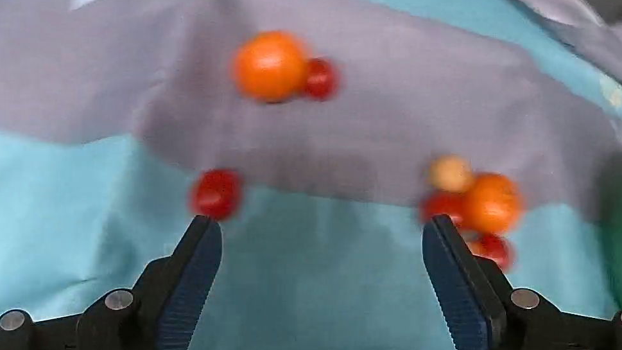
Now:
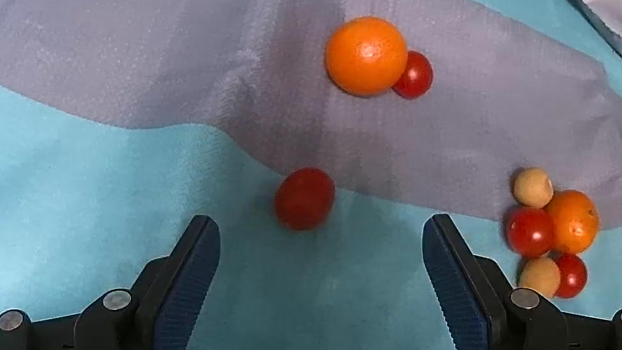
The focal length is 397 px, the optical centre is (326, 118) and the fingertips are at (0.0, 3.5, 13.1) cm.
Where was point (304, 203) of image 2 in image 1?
[215, 199]
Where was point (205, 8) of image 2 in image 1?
[130, 38]
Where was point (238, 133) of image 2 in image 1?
[154, 142]
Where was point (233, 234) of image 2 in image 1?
[156, 229]
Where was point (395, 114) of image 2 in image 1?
[306, 116]
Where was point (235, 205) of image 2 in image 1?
[155, 204]
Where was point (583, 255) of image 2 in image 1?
[505, 234]
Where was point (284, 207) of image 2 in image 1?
[198, 203]
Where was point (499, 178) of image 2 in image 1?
[415, 167]
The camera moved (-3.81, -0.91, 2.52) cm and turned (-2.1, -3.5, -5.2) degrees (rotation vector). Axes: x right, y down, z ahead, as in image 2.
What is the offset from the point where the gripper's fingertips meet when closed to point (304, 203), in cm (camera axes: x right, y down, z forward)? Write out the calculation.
Same point in image 1: (215, 199)
Lens distortion: too large to triangulate
Depth by eye ~ 16.9 cm
Right of the camera = (x - centre x) * depth / focal length = (304 - 326) * 16.9 / 397 = -0.9 cm
Down from the camera = (y - centre y) * depth / focal length = (203 - 118) * 16.9 / 397 = 3.6 cm
Offset = (right, down, depth) - fingertips = (-0.9, 3.6, 16.9) - (0.0, 3.5, 13.1) = (-0.9, 0.1, 3.8) cm
Would the fingertips close on that exact spot? no
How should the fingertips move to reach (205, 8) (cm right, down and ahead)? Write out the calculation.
Same point in image 1: (130, 38)
Lens distortion: too large to triangulate
Depth by eye ~ 21.4 cm
Right of the camera ~ -6.9 cm
Down from the camera ~ -6.3 cm
Offset = (right, down, depth) - fingertips = (-6.9, -6.3, 21.4) - (0.0, 3.5, 13.1) = (-6.9, -9.8, 8.3) cm
Would the fingertips close on that exact spot? no
